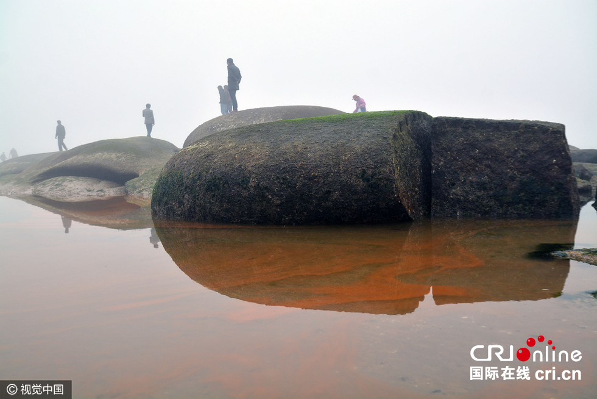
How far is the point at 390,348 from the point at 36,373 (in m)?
1.22

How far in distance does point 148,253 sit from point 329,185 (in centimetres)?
179

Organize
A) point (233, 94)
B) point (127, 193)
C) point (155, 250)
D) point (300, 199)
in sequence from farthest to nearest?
point (233, 94) > point (127, 193) > point (300, 199) > point (155, 250)

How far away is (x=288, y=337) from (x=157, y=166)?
28.6 feet

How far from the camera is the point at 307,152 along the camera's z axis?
393 centimetres

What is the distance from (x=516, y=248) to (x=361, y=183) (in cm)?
146

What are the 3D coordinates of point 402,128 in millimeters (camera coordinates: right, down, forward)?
(1137, -772, 4102)

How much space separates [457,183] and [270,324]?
3431 millimetres

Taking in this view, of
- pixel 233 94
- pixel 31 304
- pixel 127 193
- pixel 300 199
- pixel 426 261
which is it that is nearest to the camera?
pixel 31 304

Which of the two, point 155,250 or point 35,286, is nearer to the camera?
point 35,286

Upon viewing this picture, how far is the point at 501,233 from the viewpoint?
3260 millimetres

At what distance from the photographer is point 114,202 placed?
24.0ft

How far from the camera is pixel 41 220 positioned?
491cm

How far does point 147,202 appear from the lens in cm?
722

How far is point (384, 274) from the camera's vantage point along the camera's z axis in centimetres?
219

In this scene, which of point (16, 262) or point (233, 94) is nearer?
point (16, 262)

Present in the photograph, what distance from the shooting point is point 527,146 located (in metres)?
4.22

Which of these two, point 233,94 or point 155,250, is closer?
point 155,250

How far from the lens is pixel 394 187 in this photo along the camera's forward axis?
3635mm

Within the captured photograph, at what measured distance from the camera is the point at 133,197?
827 centimetres

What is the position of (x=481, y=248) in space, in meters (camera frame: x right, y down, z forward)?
(1.33, 0.35, 2.74)

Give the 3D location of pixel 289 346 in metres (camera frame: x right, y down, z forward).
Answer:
(-0.03, 0.54, 1.37)

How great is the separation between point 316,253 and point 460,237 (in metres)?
1.31
